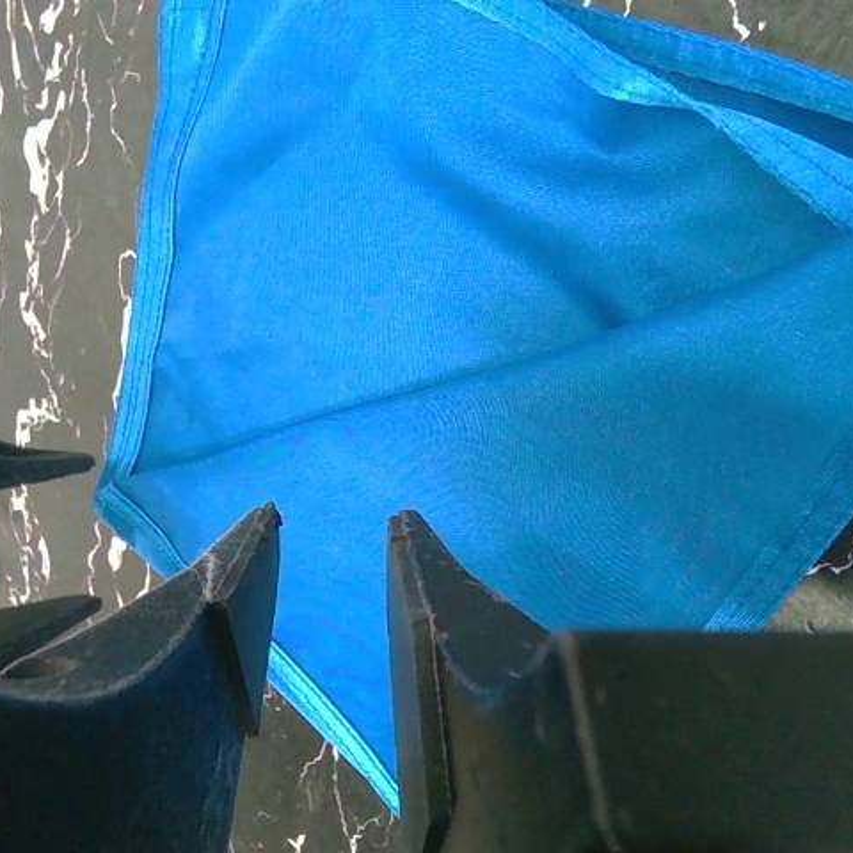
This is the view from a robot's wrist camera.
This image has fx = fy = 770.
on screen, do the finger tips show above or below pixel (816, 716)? Above
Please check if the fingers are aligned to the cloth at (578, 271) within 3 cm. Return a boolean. False
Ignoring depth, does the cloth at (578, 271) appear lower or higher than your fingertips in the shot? Higher
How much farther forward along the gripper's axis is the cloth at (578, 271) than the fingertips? Approximately 6.4 cm
